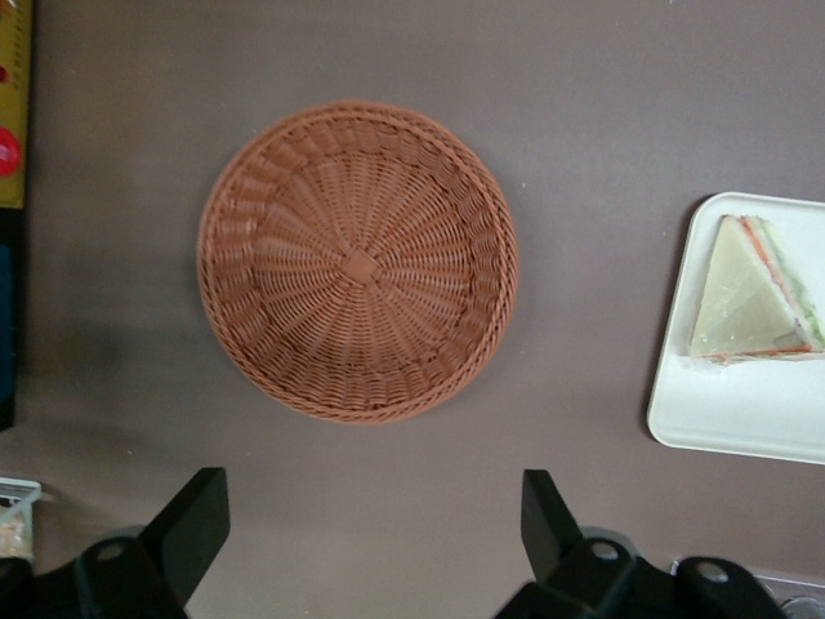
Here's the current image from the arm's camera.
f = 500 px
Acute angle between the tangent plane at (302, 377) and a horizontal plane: 54 degrees
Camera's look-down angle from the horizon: 79 degrees
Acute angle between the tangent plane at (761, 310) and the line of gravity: 18 degrees
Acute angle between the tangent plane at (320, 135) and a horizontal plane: 60 degrees
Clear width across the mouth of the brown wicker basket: 274 mm
